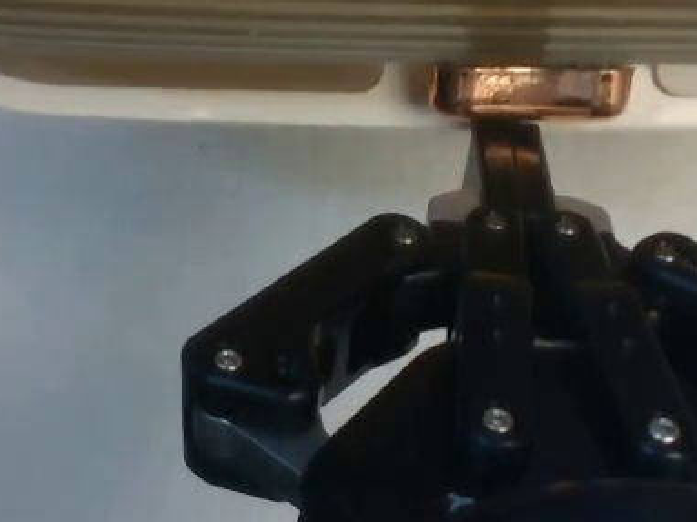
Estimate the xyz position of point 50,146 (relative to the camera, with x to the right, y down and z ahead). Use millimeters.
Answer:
(-107, -41, 401)

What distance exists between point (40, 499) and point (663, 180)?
0.266 metres

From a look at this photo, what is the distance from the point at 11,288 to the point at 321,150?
0.414 ft

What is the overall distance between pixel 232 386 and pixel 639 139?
0.279 metres

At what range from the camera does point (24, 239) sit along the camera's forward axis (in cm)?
40.8

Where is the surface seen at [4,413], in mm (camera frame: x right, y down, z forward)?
(-132, 59, 423)

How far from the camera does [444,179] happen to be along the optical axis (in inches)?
15.88

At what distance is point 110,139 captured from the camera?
401 millimetres

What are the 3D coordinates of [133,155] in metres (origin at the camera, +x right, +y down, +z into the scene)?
(-0.077, -0.038, 0.402)

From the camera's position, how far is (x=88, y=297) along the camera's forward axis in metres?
0.413

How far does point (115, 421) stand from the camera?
424 mm

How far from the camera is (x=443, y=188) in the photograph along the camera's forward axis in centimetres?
40.4

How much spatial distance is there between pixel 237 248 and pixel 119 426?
0.085 metres

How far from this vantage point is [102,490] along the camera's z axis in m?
0.430

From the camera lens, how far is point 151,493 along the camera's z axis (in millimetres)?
430

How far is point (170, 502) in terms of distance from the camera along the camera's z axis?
1.415ft
